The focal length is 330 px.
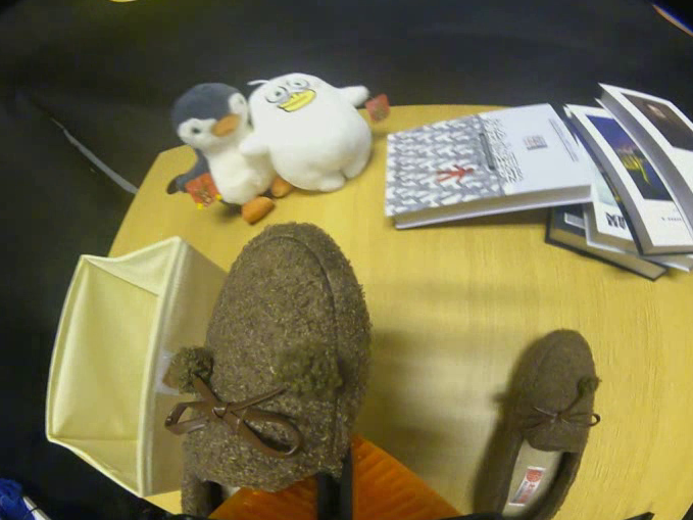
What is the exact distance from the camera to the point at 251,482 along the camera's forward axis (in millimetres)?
82

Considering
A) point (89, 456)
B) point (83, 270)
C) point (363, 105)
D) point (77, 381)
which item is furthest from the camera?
point (363, 105)

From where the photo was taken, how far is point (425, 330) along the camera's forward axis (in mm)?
353

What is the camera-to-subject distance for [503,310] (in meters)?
0.341

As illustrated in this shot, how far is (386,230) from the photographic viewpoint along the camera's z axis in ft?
1.419

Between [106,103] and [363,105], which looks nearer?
[363,105]

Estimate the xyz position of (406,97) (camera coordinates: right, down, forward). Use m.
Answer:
(0.109, -0.342, 0.538)

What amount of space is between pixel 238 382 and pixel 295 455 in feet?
0.115

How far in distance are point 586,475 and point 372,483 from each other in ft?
1.088

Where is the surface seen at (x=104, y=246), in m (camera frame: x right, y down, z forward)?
(-0.792, -0.083, 0.901)

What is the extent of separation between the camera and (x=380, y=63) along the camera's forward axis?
47.0cm

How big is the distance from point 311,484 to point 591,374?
0.280 meters

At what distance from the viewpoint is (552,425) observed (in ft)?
0.673

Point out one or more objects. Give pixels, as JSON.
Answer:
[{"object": "held shoe", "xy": [276, 353]}]

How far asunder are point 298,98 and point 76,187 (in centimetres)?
85.7

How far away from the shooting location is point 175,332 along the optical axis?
0.251m

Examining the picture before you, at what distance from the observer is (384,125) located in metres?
0.545

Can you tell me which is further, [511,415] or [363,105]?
[363,105]
